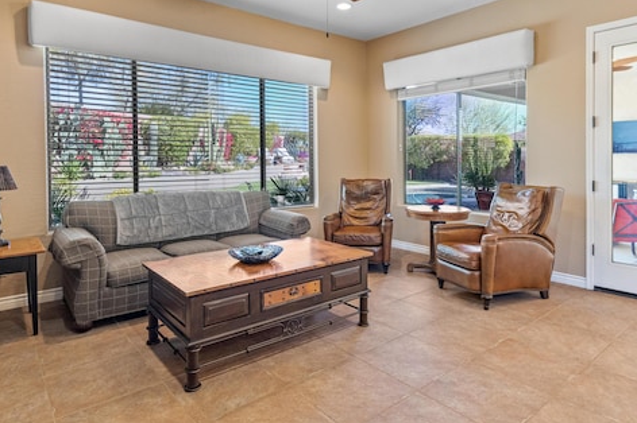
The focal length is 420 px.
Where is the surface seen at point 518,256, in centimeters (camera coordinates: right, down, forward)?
(175, 39, 358)

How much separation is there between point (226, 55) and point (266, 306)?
3.05 meters

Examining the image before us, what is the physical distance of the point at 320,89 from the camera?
5.54m

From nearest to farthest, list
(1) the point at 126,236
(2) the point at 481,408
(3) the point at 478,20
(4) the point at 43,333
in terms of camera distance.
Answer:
(2) the point at 481,408
(4) the point at 43,333
(1) the point at 126,236
(3) the point at 478,20

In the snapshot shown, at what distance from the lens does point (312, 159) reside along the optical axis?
556 centimetres

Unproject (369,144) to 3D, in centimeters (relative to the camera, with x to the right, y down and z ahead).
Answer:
(76, -100, 616)

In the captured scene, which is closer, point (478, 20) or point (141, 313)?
point (141, 313)

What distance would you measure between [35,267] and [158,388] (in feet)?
4.66

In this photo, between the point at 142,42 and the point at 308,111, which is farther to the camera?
the point at 308,111

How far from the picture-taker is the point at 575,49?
3884 millimetres

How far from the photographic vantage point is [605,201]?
12.4 ft

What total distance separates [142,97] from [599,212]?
15.0 ft

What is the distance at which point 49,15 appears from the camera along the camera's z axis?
3.49m

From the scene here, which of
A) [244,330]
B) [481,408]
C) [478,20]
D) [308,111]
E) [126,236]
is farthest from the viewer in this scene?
[308,111]

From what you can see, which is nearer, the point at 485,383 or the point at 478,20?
the point at 485,383

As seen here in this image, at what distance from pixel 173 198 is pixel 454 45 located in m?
3.66

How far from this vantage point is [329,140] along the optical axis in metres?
5.68

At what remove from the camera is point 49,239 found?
377 centimetres

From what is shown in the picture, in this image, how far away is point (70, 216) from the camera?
11.9 ft

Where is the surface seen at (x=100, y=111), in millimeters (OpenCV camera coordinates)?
(-2045, -951, 3976)

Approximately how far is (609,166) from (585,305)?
1.30 m

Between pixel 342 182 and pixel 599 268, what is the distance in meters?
2.89

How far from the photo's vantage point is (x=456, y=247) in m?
3.86
